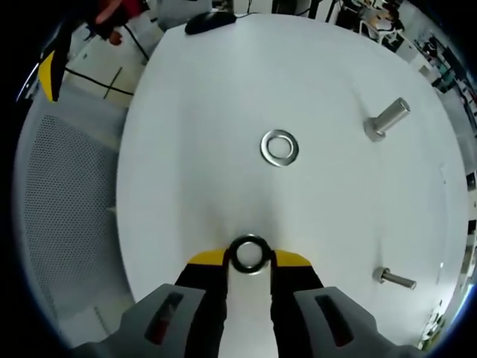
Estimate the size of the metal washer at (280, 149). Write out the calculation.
Physical size ≈ 3.4 cm
Edge pixels: (265, 134), (292, 161)
Size in pixels = √((292 - 265)² + (161 - 134)²) = 38 px
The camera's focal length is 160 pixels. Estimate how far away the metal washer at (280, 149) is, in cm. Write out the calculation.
Distance from the camera = focal length · physical size / size in pixels = 160 · 3.4 / 38 = 14.3 cm
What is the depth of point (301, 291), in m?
0.06
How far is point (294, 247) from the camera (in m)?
0.12
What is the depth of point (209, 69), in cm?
16.3
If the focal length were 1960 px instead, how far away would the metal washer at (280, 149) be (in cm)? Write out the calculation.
Distance from the camera = focal length · physical size / size in pixels = 1960 · 3.4 / 38 = 175.4 cm
